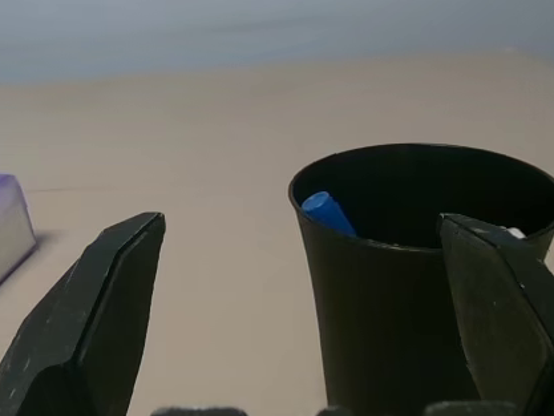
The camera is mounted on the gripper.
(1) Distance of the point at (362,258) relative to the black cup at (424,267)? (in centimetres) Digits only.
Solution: 1.6
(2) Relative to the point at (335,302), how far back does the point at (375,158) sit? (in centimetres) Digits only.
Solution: 4.0
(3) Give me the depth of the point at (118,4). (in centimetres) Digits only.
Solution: 133.4
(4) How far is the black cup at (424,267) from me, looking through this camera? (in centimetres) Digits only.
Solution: 13.6
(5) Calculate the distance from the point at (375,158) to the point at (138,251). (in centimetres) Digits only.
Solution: 12.1
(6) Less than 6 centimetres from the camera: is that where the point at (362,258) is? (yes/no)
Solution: no
